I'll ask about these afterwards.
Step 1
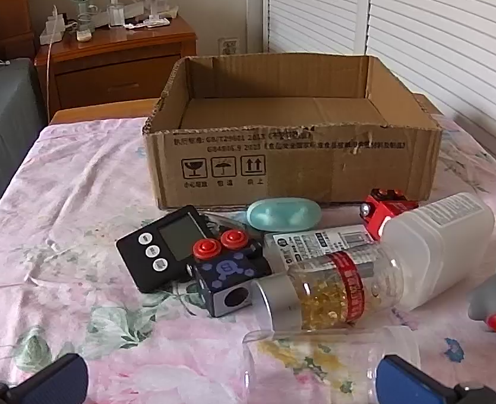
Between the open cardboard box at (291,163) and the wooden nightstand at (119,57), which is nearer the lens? the open cardboard box
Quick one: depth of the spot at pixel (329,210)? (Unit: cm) approx. 38.8 cm
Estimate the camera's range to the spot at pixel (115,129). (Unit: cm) approx. 53.9 cm
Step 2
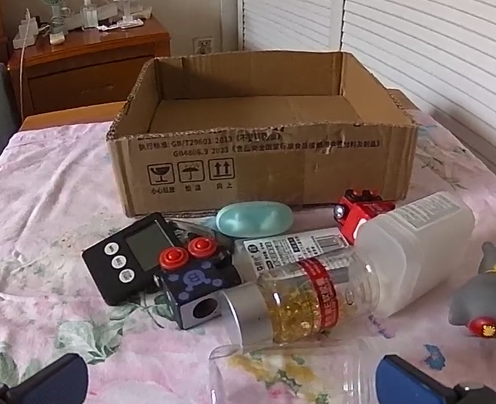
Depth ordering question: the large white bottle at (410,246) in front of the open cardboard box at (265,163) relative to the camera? yes
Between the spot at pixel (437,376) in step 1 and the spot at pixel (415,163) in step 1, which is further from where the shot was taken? the spot at pixel (415,163) in step 1
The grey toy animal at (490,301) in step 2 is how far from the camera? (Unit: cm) approx. 24.2 cm
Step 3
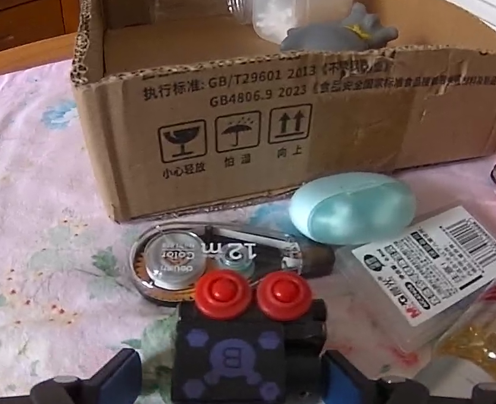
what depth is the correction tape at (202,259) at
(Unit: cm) approx. 18.3 cm
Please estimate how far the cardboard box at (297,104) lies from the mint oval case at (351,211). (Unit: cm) approx. 5.2 cm
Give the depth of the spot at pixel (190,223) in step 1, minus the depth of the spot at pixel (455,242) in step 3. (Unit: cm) 14.4 cm
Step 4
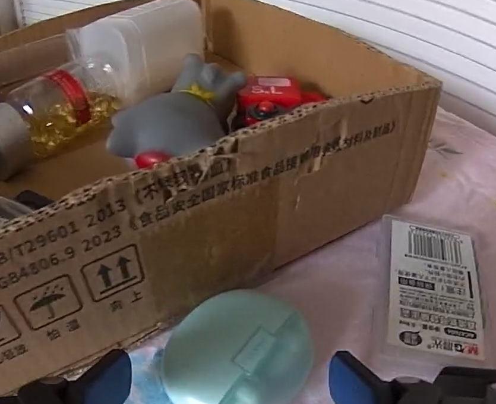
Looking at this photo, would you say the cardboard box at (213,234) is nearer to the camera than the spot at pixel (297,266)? yes
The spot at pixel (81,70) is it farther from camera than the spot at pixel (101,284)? yes
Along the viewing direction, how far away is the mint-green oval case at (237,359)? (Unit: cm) approx. 14.0 cm
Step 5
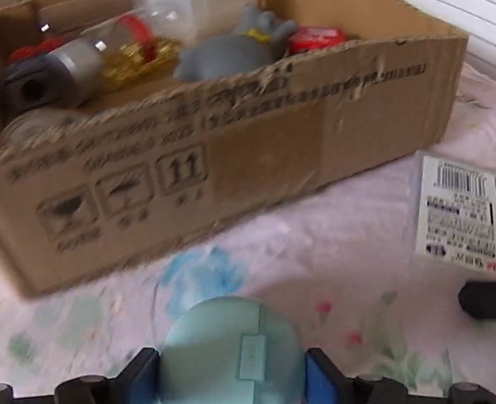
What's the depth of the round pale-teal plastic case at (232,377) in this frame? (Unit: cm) approx. 12.9 cm
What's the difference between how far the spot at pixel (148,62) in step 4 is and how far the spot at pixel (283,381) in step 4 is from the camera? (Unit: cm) approx. 12.5 cm
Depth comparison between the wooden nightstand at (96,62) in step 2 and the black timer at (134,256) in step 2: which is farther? the wooden nightstand
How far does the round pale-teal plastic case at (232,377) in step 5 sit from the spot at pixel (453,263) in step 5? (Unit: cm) approx. 12.3 cm
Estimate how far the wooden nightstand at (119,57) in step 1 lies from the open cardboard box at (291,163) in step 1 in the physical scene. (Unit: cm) approx. 100.0 cm
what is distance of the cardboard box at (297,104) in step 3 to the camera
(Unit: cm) approx. 19.0 cm
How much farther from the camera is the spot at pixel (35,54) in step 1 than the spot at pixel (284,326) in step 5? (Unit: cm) 111.2 cm
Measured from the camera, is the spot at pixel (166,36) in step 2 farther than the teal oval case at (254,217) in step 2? yes
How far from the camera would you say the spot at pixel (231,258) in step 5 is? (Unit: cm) approx. 19.9 cm
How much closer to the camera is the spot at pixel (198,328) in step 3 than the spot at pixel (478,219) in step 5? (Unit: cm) 8.8 cm
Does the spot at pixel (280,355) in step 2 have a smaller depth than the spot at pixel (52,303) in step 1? yes
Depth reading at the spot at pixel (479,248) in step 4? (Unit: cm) approx. 22.0 cm
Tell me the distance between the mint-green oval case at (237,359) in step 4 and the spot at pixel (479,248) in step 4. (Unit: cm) approx. 15.7 cm
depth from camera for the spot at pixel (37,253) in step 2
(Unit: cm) approx. 33.7 cm
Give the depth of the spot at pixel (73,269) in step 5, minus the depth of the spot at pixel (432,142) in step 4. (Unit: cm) -11.7 cm
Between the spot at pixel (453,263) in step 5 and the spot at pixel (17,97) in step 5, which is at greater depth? the spot at pixel (17,97) in step 5
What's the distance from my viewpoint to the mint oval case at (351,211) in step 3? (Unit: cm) approx. 18.5 cm
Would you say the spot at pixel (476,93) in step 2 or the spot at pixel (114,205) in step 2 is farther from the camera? the spot at pixel (476,93) in step 2
